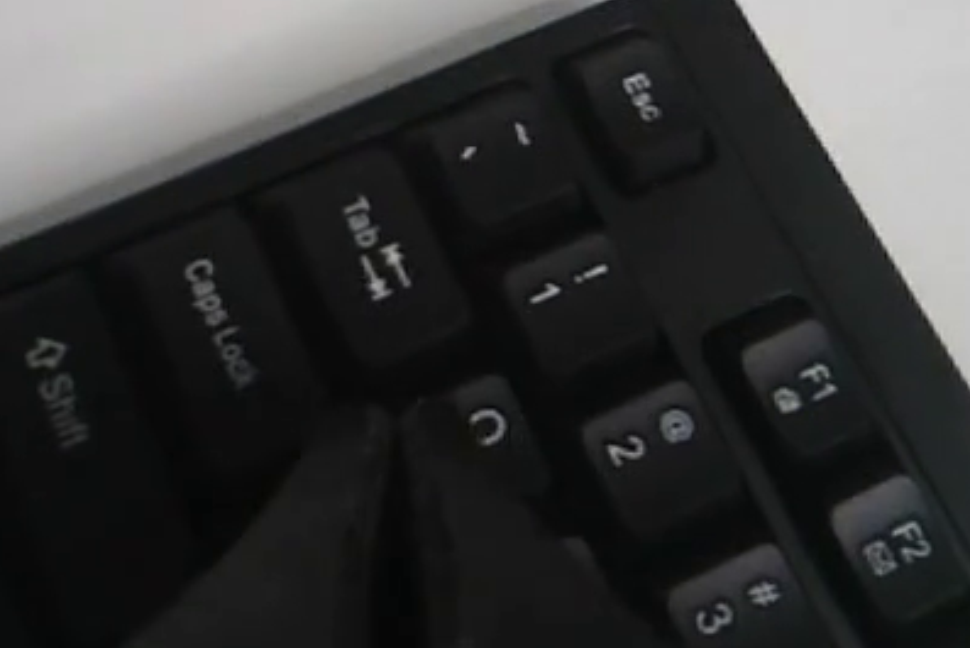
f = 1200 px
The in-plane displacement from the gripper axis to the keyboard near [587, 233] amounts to 0.023 m to the right and 0.023 m up.
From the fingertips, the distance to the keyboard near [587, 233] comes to 0.044 m.
